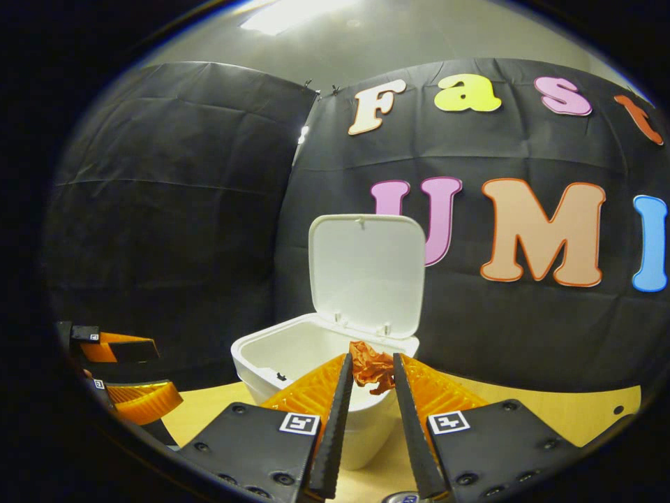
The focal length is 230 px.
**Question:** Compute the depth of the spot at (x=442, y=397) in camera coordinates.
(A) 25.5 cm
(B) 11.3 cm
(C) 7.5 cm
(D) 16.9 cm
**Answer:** C

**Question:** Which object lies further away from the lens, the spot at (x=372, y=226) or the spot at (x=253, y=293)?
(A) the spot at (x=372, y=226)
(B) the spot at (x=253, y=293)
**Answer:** B

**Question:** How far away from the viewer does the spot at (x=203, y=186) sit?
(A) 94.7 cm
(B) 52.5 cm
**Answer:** A

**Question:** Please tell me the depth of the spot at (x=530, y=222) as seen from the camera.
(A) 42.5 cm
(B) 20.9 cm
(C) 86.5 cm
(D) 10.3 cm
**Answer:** A

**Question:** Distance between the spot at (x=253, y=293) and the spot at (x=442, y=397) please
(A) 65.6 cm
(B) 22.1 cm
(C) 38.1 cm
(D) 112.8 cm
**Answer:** D

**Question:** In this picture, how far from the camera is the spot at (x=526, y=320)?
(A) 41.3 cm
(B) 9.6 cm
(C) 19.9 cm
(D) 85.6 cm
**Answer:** A

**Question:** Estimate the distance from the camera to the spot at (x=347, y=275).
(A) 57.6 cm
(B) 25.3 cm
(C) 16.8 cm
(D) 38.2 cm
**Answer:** D

